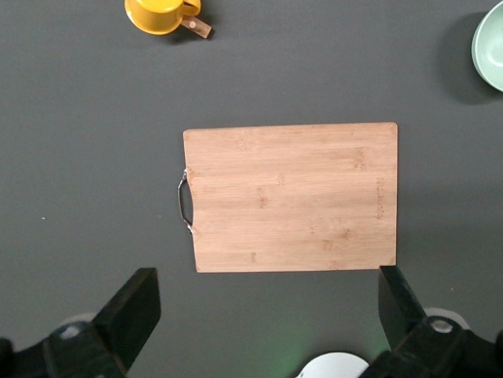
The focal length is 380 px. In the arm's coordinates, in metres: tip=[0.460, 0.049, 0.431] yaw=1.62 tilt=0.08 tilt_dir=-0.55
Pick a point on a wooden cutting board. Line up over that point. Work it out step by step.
Wooden cutting board: at (289, 198)
Spot straight below the gripper: (299, 147)
Gap right in the image ≈ -0.017 m
Gap up in the image ≈ -0.081 m
Image right, in the arm's axes = (cos(yaw), sin(yaw)) = (cos(1.62), sin(1.62)) = (-0.049, 0.999)
Image up, in the arm's axes = (-sin(yaw), cos(yaw)) = (-0.999, -0.049)
Move = gap right × image right + gap up × image up = -0.017 × (-0.049, 0.999) + (-0.081) × (-0.999, -0.049) = (0.082, -0.013) m
Target = tip + move = (0.460, 0.049) + (0.082, -0.013) = (0.542, 0.036) m
Distance to move = √(0.082² + (-0.013)²) = 0.083 m
Lined up to begin with (within 0.02 m)? 0.083 ≥ 0.02, so no
